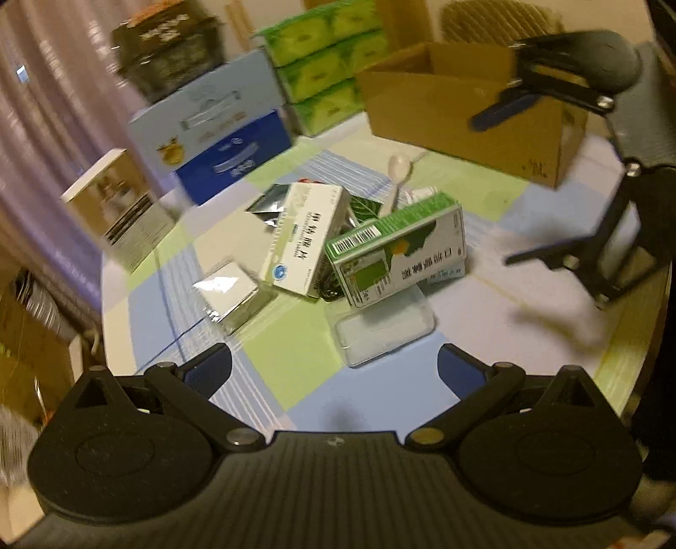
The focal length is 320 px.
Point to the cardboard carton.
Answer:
(465, 114)

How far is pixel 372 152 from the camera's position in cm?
50.0

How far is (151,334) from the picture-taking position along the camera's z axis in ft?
1.23

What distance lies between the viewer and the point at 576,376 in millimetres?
71

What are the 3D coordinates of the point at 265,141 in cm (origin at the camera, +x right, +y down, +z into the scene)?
(-13.7, -24.9, 56.6)

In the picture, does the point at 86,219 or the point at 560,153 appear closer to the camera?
the point at 560,153

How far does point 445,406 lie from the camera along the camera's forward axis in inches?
8.69

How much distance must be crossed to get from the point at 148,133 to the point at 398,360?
1.680ft

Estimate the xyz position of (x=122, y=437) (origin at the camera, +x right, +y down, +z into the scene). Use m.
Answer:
(-0.046, 0.036, 0.050)

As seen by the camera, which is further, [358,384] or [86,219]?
[86,219]

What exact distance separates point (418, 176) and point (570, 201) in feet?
0.71

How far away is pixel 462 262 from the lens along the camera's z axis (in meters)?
0.28

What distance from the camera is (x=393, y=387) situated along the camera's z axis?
0.24m

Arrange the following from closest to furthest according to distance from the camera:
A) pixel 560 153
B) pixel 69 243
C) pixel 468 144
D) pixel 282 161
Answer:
1. pixel 560 153
2. pixel 468 144
3. pixel 282 161
4. pixel 69 243

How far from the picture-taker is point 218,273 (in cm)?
35.0

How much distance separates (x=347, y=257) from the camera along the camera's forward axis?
0.23 metres

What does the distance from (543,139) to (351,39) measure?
0.44 metres

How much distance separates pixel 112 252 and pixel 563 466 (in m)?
0.59
